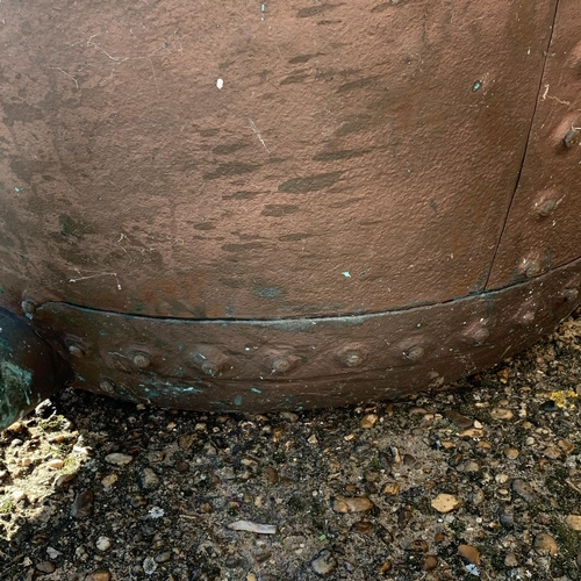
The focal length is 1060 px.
Prompt: Along its longest axis, how long is the pebble located at (352, 504), in metres? Format: JSON
Response: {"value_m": 0.025}

Prompt: How far is the pebble located at (352, 504) from where the picture was taken, in metres? Format: JSON
Response: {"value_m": 0.653}

